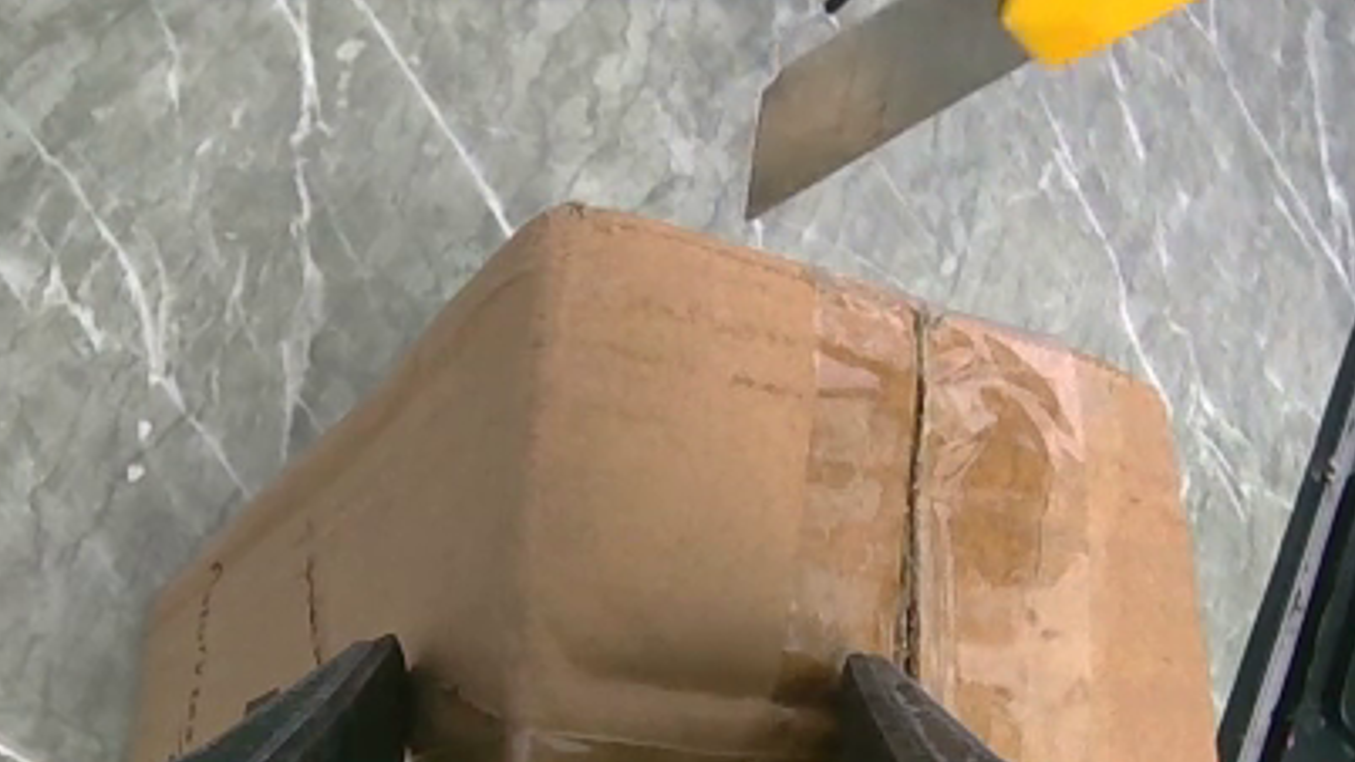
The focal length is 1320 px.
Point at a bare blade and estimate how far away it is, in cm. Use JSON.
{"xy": [931, 45], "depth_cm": 12.3}
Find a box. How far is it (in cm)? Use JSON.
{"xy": [679, 466], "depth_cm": 13.8}
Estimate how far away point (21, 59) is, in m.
0.32
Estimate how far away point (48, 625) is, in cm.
30.3
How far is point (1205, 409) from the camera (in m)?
0.52
